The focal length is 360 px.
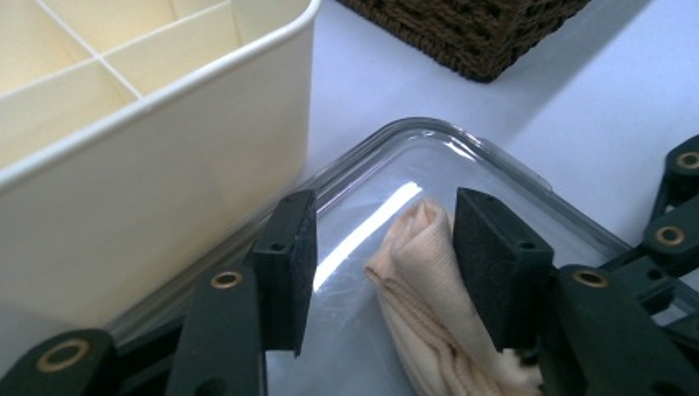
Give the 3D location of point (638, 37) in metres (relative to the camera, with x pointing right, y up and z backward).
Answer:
(0.197, 0.110, -0.242)

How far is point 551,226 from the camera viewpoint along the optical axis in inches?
6.21

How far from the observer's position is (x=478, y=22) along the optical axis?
0.18 metres

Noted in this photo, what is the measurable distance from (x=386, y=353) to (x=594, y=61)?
0.22 m

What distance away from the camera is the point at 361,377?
0.402 ft

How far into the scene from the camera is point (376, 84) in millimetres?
201

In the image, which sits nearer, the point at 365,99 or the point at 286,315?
the point at 286,315

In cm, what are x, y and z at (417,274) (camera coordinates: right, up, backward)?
(1.8, -2.0, -9.6)

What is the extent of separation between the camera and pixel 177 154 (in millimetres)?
96

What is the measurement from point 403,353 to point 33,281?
0.313 ft

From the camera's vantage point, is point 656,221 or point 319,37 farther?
point 319,37

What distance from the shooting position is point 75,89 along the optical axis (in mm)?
126

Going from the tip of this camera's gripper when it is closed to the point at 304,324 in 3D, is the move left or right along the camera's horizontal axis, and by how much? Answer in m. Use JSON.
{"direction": "left", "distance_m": 0.020}

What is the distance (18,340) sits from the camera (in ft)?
0.32

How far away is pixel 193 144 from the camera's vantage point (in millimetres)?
98

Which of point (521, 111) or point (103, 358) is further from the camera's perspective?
point (521, 111)

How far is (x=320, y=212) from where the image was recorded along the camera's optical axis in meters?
0.15

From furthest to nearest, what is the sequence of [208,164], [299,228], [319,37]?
[319,37] → [208,164] → [299,228]

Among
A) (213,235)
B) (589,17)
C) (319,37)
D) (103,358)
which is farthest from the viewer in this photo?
(589,17)

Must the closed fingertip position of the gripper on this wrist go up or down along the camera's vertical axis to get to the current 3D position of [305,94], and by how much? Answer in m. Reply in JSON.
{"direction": "up", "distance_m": 0.044}

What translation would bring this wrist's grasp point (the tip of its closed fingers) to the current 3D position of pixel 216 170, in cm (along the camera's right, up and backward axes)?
(-5.2, 1.6, 0.0)

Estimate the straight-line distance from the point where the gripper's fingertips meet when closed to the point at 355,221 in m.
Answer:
0.04

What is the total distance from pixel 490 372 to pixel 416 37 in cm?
18.9

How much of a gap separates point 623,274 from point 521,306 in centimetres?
4.2

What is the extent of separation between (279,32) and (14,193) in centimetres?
6.9

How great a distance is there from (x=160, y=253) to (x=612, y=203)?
0.19 meters

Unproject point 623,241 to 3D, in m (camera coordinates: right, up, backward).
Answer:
(0.121, -0.019, -0.157)
